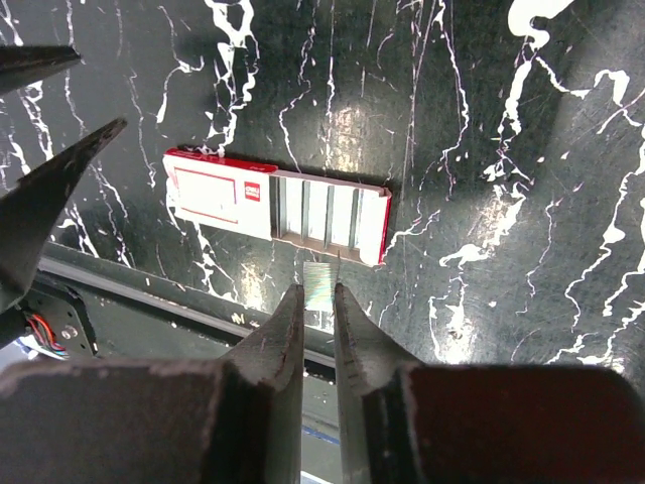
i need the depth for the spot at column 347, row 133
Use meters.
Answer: About 0.183 meters.
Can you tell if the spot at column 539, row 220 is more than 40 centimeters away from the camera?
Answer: nope
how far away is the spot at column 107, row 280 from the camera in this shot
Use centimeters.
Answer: 33.2 centimeters from the camera.
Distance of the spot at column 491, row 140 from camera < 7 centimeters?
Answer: nope
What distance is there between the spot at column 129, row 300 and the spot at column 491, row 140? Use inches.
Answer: 11.9 inches or so.
